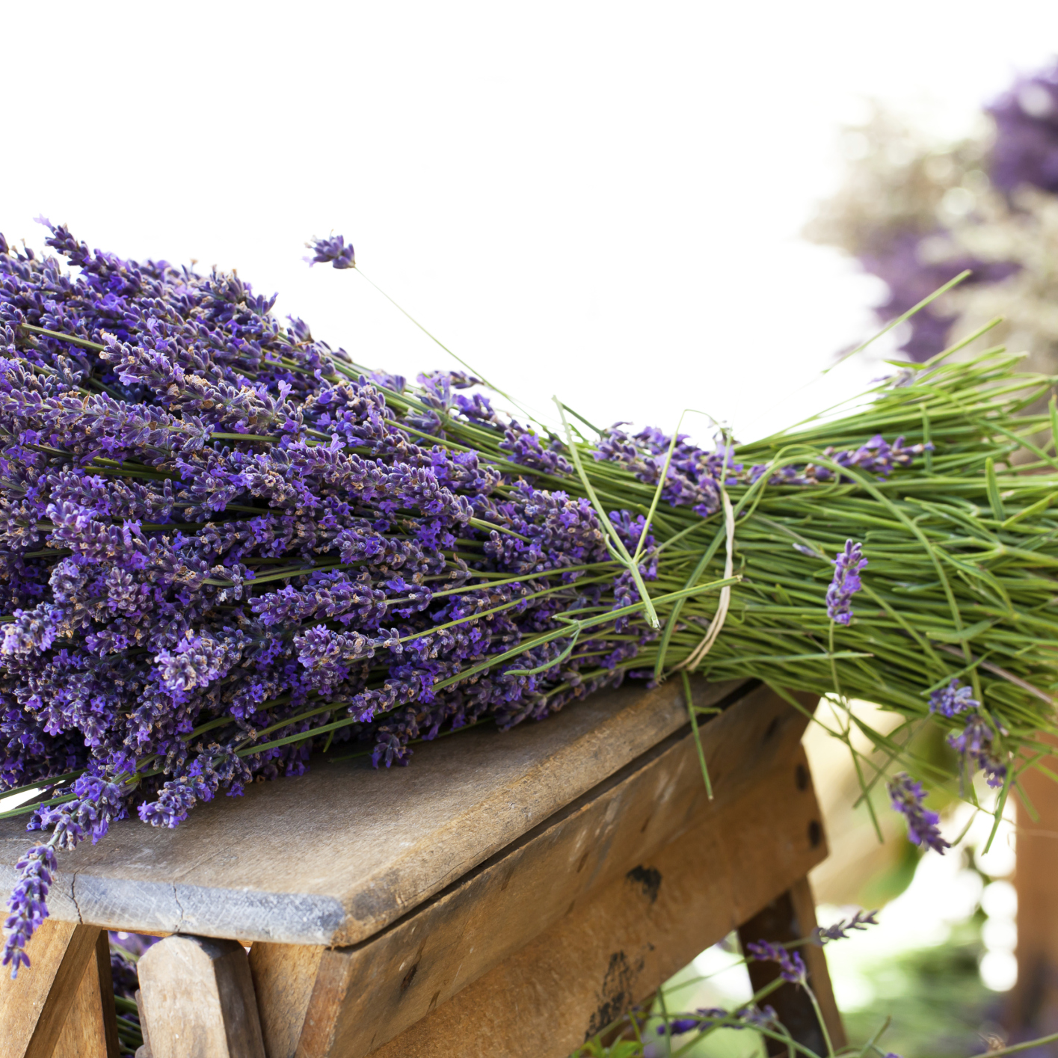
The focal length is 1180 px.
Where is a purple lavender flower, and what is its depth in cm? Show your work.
Location: (28, 903)
Edges: (13, 974), (42, 846)
Span in the image = √((42 − 13)² + (974 − 846)²) = 131 px
True span ≈ 3.8 cm
Distance = focal length × true span / span in the image = 1180 × 3.8 / 131 = 34.2 cm
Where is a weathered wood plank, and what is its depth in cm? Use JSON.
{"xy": [326, 833], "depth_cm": 43.3}
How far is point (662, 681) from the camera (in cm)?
56.5
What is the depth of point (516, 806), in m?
0.452
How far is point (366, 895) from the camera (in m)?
0.383
